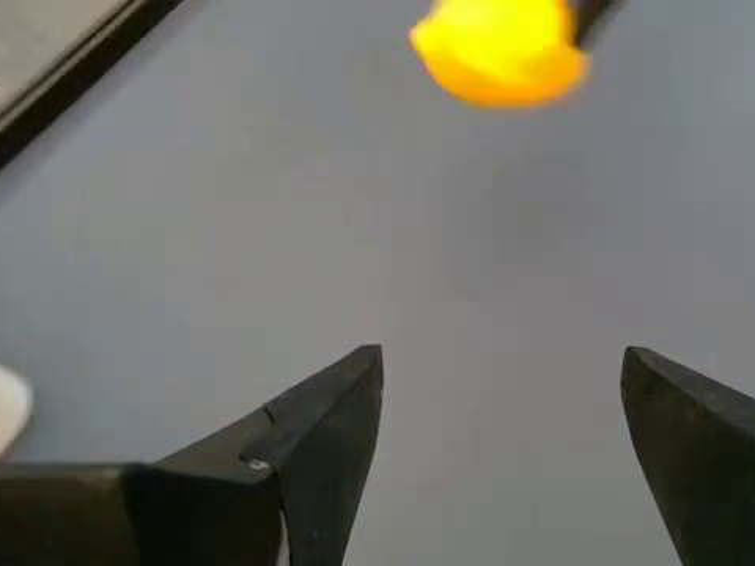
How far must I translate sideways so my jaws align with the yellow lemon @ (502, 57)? Just about 14 mm right.
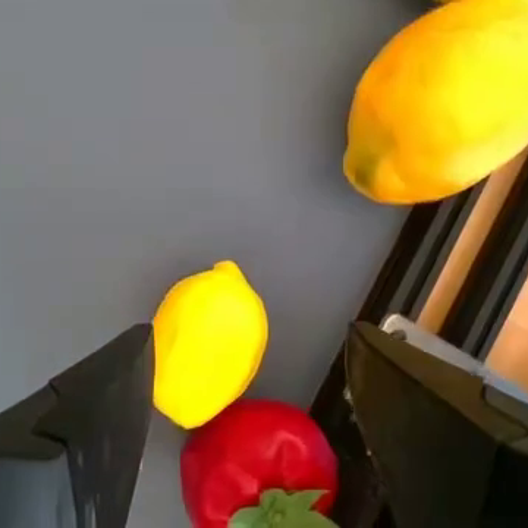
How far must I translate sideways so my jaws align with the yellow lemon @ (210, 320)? Just about 11 mm left.
